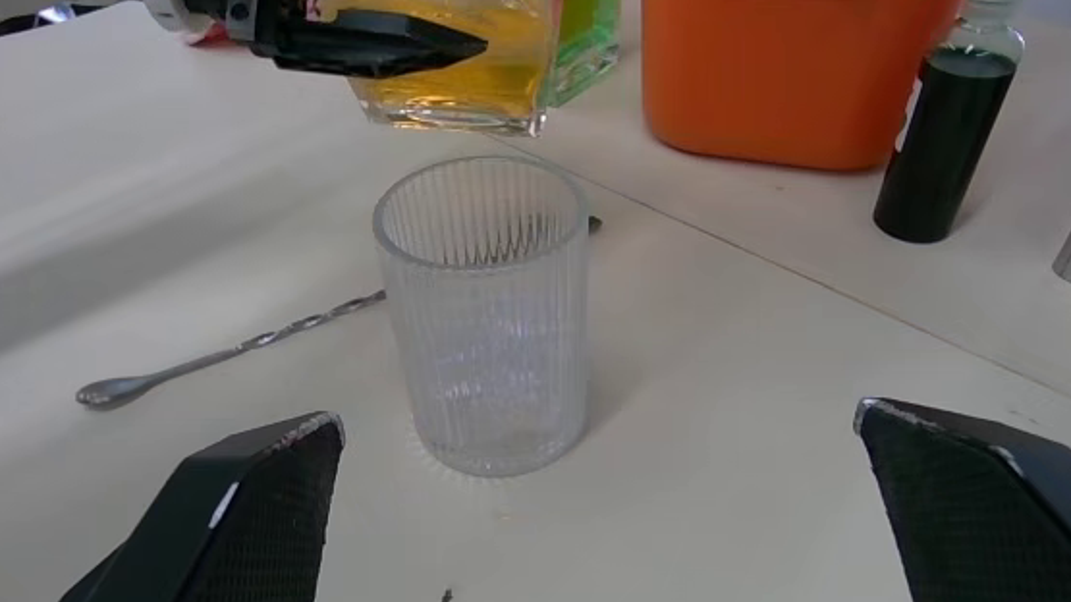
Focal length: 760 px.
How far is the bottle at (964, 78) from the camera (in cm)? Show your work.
Real size ≈ 3.8 cm
Edges: (926, 63), (1006, 96)
Size in the image = √((1006 − 926)² + (96 − 63)²) = 87 px
Distance from the camera = focal length × real size / size in the image = 760 × 3.8 / 87 = 33.2 cm
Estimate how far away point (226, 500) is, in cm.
6.9
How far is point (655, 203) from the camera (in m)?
0.413
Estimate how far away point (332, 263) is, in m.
0.380
